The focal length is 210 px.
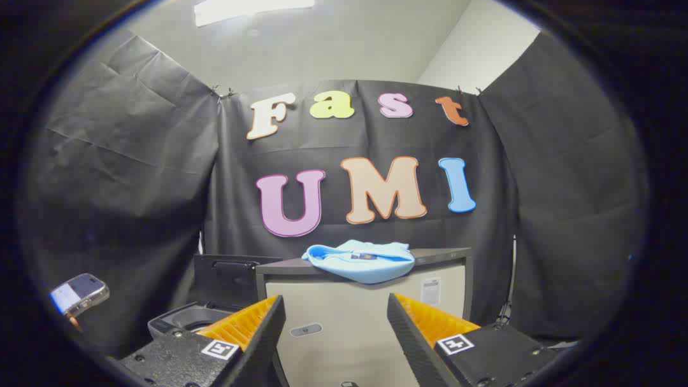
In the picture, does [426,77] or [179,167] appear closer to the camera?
[179,167]

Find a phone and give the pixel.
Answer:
[79, 293]

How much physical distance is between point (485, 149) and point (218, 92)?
5.713 ft

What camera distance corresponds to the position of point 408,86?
1.041m

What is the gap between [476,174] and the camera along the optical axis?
85.4 centimetres

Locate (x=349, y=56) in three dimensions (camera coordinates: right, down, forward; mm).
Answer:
(67, -1602, 1665)

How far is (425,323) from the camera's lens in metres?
0.089

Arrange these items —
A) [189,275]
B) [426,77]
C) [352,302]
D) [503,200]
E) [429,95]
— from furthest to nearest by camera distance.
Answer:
[426,77]
[429,95]
[503,200]
[189,275]
[352,302]

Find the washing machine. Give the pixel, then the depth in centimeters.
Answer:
(193,321), 35.4 centimeters

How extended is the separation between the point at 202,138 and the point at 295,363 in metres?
1.090

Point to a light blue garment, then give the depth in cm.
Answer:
[361,260], 29.8 cm

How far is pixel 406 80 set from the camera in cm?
200.3

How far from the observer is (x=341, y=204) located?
82.3 cm

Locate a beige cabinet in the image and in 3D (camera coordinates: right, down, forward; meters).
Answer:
(365, 337), at (0.038, 0.260, 0.254)

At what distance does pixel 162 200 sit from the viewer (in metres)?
0.552

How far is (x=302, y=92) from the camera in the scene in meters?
1.039

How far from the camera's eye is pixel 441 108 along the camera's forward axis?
98.2 centimetres

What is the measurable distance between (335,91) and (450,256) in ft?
3.567

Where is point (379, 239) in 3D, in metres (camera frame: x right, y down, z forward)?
(0.140, 0.200, 0.780)

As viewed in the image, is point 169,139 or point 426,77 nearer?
point 169,139

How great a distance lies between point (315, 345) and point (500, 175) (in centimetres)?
108.9
